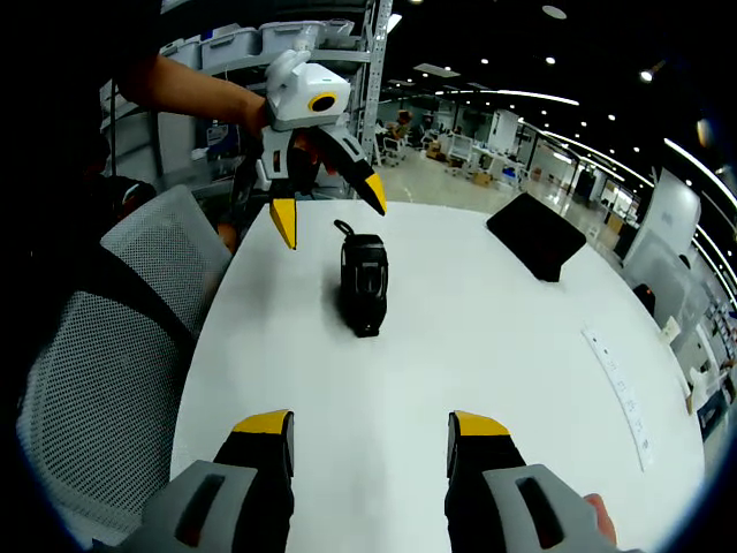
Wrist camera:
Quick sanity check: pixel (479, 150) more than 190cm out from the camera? Yep
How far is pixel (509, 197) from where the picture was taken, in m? 3.486m
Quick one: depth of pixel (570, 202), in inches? 133.3in
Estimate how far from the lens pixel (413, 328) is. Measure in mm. 282mm
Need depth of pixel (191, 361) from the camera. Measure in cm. 20.7cm
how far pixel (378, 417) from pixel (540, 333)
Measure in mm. 271mm
